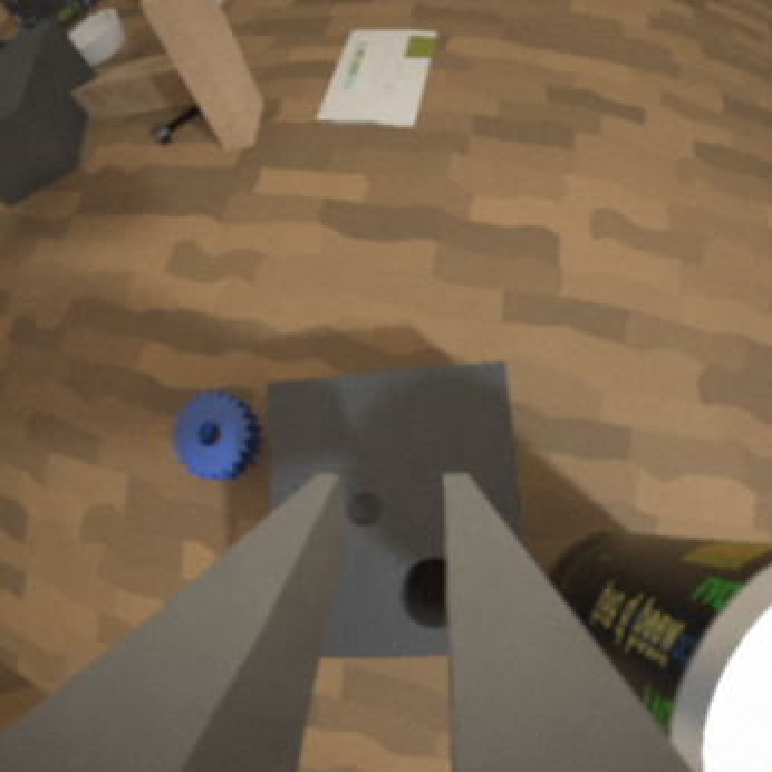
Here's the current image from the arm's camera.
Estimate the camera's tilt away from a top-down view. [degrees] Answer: 16 degrees
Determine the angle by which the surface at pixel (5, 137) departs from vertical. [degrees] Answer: 0 degrees
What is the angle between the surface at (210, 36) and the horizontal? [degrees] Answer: 90 degrees
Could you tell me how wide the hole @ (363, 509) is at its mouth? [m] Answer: 0.011 metres
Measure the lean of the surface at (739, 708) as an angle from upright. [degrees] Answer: 90 degrees
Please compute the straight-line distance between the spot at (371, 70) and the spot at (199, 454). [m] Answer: 0.227 metres
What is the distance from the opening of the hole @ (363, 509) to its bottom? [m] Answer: 0.004 metres
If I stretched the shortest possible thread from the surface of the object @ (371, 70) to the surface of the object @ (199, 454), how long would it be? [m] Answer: 0.153 metres
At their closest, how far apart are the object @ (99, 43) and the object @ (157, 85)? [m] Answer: 0.029 metres
